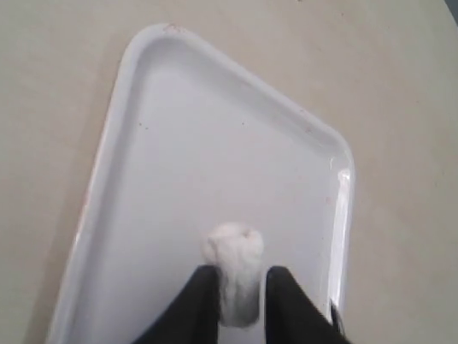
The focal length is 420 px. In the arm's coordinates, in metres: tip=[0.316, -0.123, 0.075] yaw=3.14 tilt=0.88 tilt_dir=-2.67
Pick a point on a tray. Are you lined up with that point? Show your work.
Tray: pixel (203, 147)
Spot straight below the gripper: (104, 261)
Error right in the picture: about 0.058 m
Error up in the picture: about 0.050 m
Picture right, in the arm's axes = (cos(yaw), sin(yaw)) = (cos(3.14), sin(3.14)) = (-1.000, 0.002)
Picture up, in the arm's axes = (-sin(yaw), cos(yaw)) = (-0.002, -1.000)
Move = error right * picture right + error up * picture up = 0.058 * (-1.000, 0.002) + 0.050 * (-0.002, -1.000) = (-0.058, -0.050) m
Target = tip + move = (0.316, -0.123) + (-0.058, -0.050) = (0.258, -0.173) m
Distance to move = sqrt((-0.058)^2 + (-0.050)^2) = 0.077 m
Lined up (within 0.02 m)? 0.077 >= 0.02, so no
